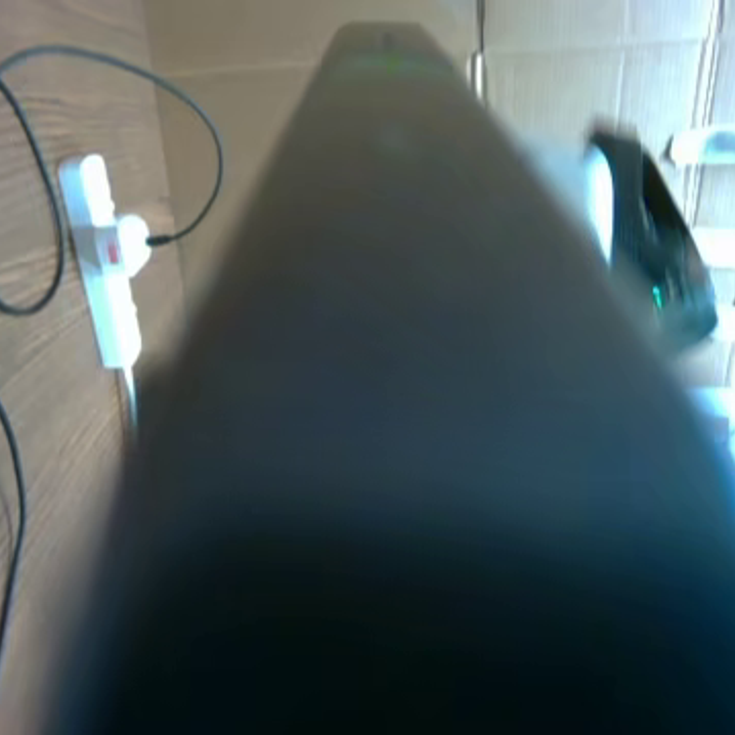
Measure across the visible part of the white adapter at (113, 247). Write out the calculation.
Actual size ≈ 20.4 cm
Edge pixels: (90, 155), (139, 350)
Apparent size = √((139 - 90)² + (350 - 155)²) = 201 px
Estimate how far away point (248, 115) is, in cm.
92.9
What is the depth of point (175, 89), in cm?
92.3
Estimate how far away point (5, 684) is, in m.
0.465
